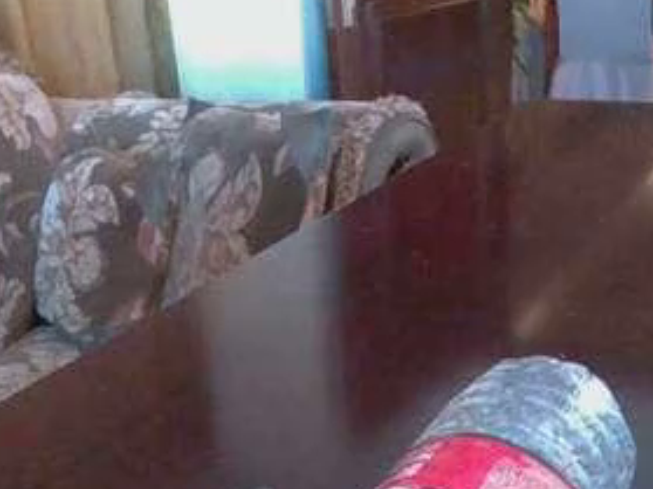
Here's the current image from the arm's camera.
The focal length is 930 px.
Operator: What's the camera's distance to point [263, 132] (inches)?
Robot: 51.3 inches
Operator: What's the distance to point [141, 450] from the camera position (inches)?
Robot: 15.2 inches
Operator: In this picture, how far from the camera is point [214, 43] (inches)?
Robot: 96.9 inches
